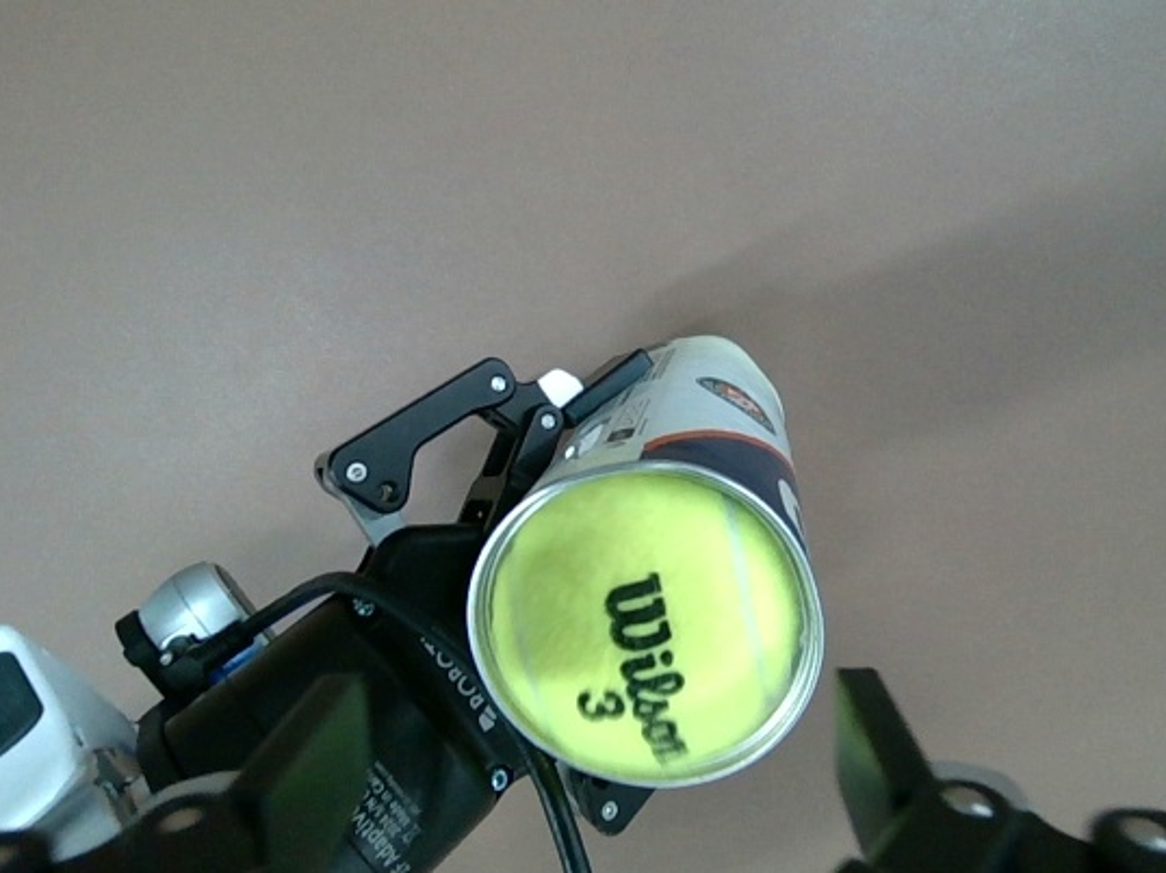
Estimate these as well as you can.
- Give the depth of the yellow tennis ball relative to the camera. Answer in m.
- roughly 0.166 m
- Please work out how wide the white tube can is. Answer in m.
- roughly 0.068 m
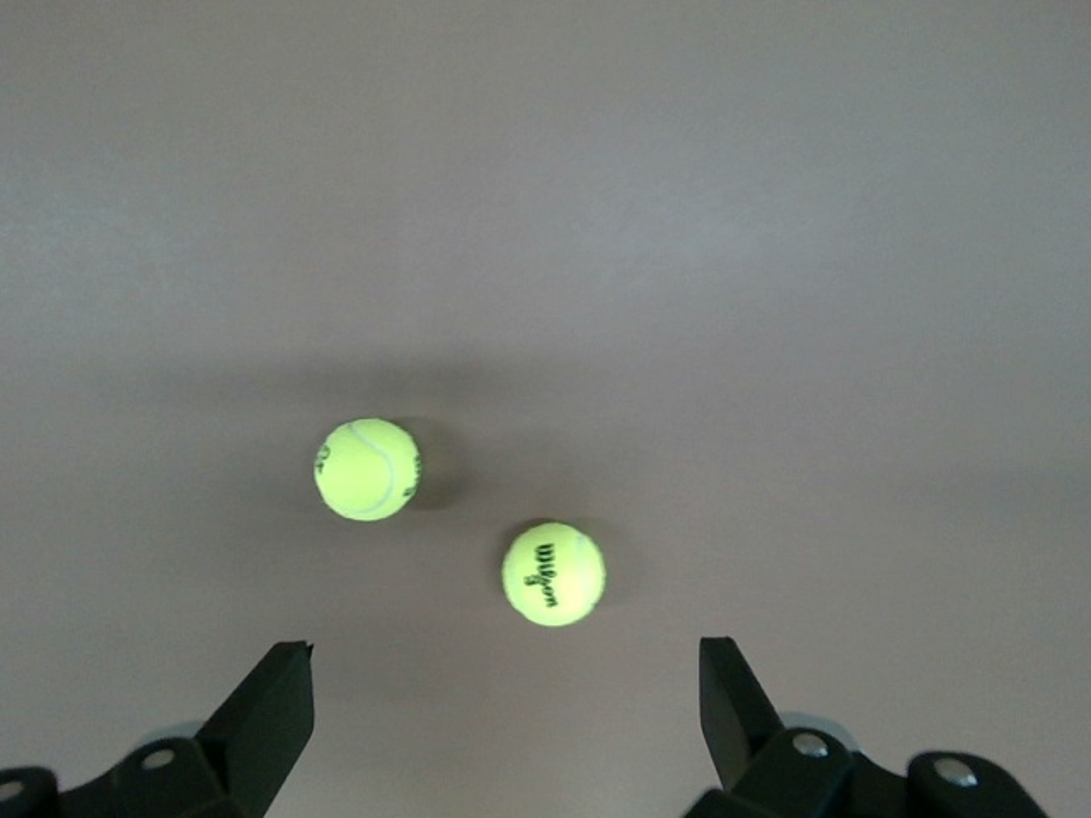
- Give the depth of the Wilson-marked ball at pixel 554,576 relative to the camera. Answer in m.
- roughly 0.425 m
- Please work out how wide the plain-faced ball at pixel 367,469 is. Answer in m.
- roughly 0.066 m
